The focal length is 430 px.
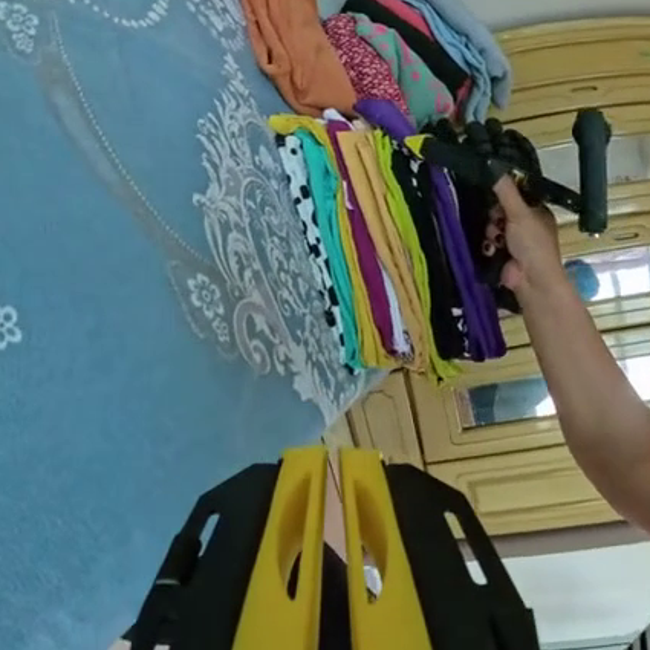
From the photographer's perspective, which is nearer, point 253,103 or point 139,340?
point 139,340

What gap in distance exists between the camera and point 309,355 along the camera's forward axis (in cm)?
51.0

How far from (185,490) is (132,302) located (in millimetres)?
130

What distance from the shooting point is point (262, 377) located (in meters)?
0.40

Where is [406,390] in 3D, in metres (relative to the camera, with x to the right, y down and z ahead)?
(0.329, 0.257, 1.707)

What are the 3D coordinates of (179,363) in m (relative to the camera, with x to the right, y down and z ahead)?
(-0.103, 0.024, 0.298)

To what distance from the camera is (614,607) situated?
1.32m

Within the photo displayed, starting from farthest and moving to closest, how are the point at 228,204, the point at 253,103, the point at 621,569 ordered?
1. the point at 621,569
2. the point at 253,103
3. the point at 228,204

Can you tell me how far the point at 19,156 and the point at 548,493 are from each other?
1.81 meters

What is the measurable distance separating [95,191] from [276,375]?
0.23 meters

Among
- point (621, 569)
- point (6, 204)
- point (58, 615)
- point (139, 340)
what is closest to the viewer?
point (58, 615)

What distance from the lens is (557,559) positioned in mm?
1399

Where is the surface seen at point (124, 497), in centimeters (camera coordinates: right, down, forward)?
(-11.4, 9.0, 21.1)

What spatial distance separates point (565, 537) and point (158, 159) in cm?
182.0

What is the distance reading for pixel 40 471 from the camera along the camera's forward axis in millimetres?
172

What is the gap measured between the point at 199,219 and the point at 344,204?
0.870 ft

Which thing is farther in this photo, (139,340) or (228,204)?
(228,204)

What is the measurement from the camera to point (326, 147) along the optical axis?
0.61 m

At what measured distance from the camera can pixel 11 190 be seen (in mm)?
210

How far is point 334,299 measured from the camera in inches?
23.53

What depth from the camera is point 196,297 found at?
13.55 inches

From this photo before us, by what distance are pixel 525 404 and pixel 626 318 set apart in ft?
1.66

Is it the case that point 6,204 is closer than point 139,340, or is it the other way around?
point 6,204
